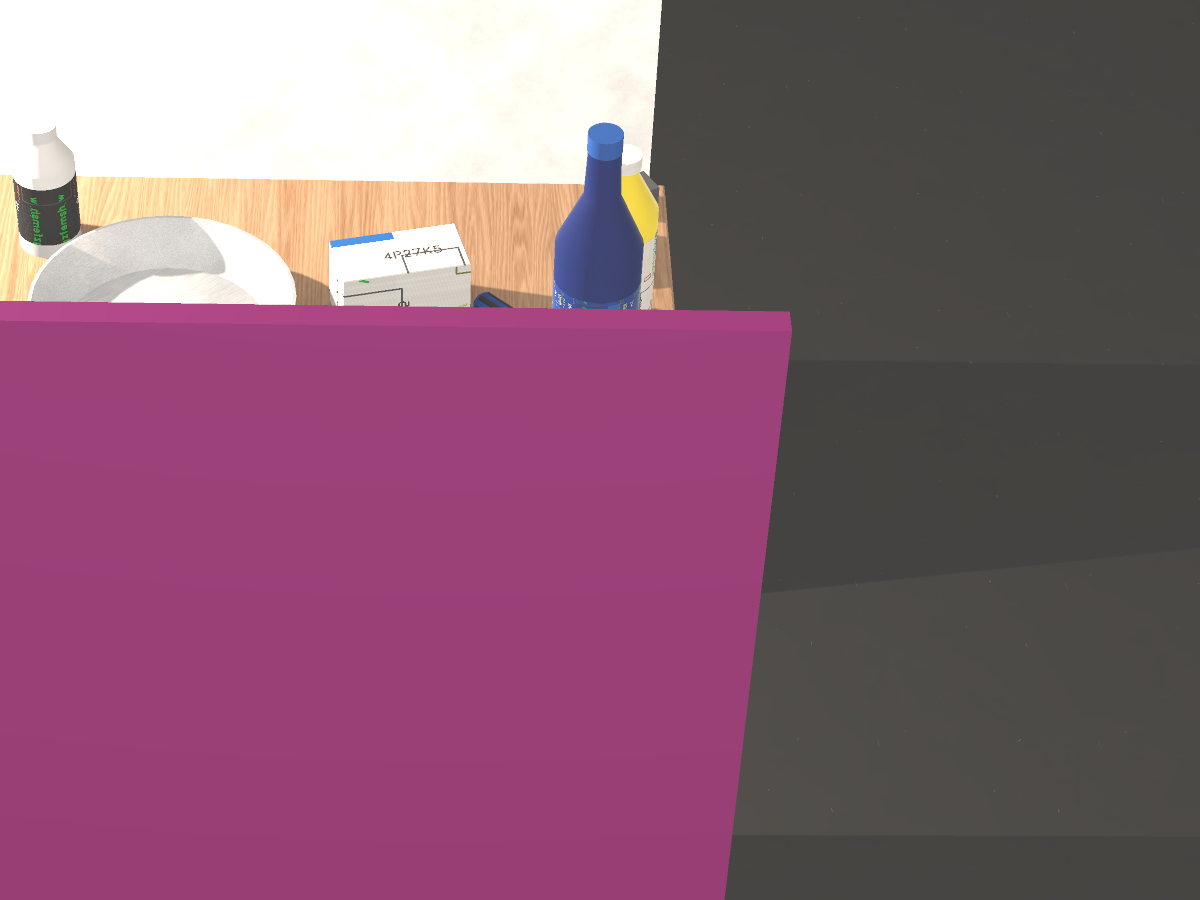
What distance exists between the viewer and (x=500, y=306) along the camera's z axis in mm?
2678

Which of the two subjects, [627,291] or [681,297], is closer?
[627,291]

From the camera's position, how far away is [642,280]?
2632 millimetres

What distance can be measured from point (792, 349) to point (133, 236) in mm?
1513

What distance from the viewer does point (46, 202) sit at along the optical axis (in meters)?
2.690

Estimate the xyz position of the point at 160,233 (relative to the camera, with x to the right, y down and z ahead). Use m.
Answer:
(-0.409, -0.202, 2.718)

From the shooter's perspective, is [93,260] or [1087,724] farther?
[1087,724]

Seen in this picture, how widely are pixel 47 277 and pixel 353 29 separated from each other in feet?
1.819

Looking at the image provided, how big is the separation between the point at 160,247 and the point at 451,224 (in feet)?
0.905

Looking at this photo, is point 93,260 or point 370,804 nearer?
point 370,804

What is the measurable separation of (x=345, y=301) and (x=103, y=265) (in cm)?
24.3

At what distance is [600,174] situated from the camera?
242.5 centimetres

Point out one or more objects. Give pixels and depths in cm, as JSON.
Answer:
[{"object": "bottle", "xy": [45, 189], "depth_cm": 268.0}]

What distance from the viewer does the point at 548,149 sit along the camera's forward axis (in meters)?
3.178

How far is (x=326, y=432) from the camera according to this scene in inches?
76.98

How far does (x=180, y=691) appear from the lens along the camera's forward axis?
212.2 cm

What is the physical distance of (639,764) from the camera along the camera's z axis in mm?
2193

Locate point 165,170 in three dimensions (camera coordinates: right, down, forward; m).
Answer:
(-0.473, -0.304, 3.179)
